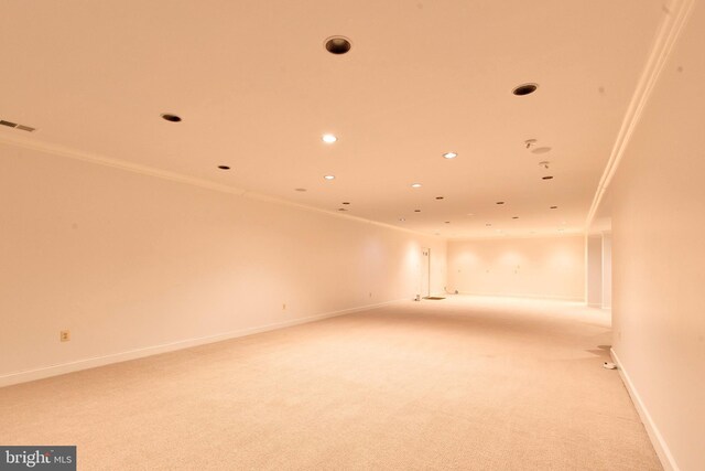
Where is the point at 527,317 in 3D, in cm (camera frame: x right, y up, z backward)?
(455, -212, -866)

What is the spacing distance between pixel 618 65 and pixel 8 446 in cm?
509

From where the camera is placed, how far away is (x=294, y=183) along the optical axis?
5609 millimetres

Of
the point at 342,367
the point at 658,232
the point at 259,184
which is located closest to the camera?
the point at 658,232

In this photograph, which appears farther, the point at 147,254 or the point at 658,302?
the point at 147,254

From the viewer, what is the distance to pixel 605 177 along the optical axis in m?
5.06

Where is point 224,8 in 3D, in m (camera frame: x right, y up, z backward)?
(-0.70, 1.23, -1.81)

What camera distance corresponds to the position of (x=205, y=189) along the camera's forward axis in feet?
18.6

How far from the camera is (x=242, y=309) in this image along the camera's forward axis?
242 inches

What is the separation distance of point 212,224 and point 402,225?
6855 millimetres

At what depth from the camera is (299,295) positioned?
7398 mm

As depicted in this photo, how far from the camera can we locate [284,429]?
2664 mm

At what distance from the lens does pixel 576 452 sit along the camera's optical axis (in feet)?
7.83

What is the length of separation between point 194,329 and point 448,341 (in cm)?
428

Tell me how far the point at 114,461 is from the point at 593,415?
3.85 meters

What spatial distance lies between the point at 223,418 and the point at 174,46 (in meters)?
2.86

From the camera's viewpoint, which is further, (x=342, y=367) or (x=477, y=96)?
(x=342, y=367)

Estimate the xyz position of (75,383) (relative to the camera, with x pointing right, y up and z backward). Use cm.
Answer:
(-306, -163, -367)

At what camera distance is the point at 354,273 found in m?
9.28

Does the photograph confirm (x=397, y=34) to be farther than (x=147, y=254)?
No

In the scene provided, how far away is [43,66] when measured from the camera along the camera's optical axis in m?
2.37

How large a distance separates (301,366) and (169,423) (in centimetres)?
177

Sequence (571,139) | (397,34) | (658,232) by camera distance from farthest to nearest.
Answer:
(571,139)
(658,232)
(397,34)
